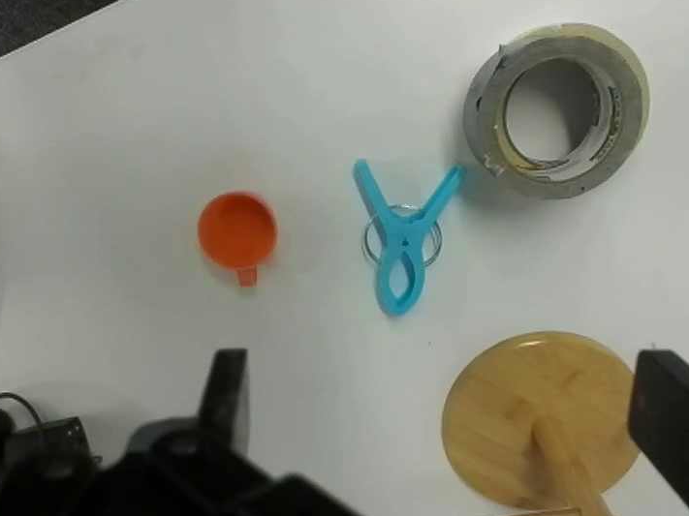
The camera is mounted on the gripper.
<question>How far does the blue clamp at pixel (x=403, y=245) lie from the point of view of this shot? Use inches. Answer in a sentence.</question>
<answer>Measured from the camera, the blue clamp at pixel (x=403, y=245) is 21.3in away.</answer>
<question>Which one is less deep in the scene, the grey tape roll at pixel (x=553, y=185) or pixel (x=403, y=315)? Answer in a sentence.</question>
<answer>Comparing how far the grey tape roll at pixel (x=553, y=185) and pixel (x=403, y=315) are from the camera, the nearer is the grey tape roll at pixel (x=553, y=185).</answer>
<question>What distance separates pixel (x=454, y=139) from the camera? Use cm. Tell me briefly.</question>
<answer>The range from the camera to pixel (x=454, y=139) is 53.2cm.</answer>
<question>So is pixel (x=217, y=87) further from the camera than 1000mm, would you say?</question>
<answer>no</answer>
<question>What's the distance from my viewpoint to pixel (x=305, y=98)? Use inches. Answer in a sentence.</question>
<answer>Relative to the camera, pixel (x=305, y=98) sits at a depth of 20.4in.</answer>
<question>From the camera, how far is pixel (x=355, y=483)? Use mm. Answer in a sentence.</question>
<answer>Relative to the camera, pixel (x=355, y=483) sits at a depth of 619mm.</answer>
